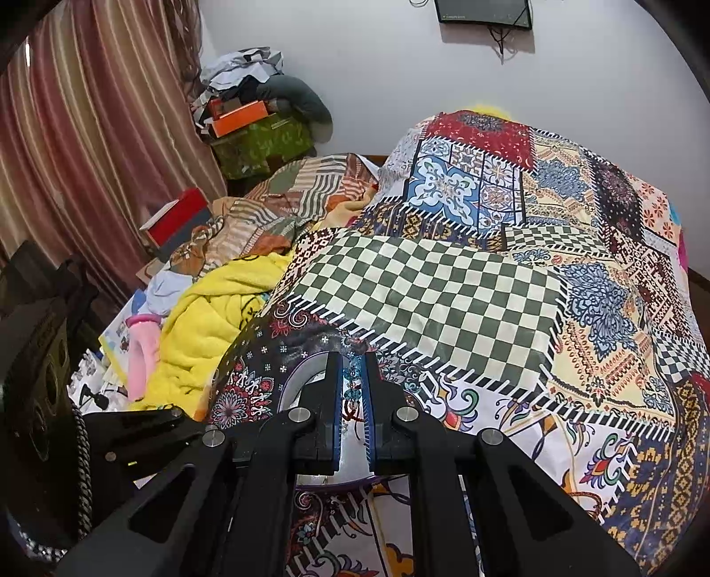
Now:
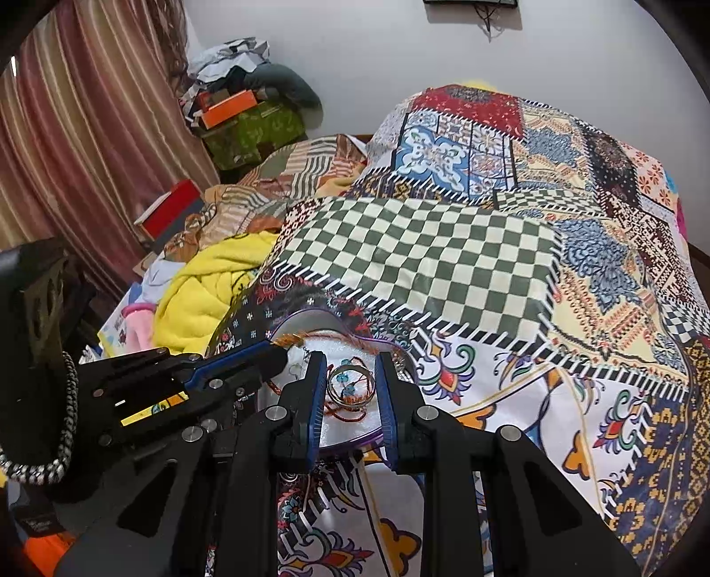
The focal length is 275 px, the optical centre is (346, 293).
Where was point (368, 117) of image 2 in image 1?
[378, 134]
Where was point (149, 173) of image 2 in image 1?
[157, 178]
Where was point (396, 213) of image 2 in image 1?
[410, 254]
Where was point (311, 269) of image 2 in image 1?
[326, 307]
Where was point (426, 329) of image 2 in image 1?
[435, 373]
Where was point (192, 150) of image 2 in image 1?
[201, 157]
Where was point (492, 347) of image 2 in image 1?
[495, 393]
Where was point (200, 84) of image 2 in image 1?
[212, 91]
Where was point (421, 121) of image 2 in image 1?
[434, 150]
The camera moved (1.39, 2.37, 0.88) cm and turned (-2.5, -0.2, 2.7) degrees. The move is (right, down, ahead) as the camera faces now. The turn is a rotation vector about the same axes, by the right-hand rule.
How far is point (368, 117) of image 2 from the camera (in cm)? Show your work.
In image 1: (378, 134)
Lens distortion: too large to triangulate
Estimated depth ≈ 128.0 cm
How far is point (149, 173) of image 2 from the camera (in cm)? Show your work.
In image 1: (157, 178)
Lens distortion: too large to triangulate
Estimated depth ≈ 119.8 cm
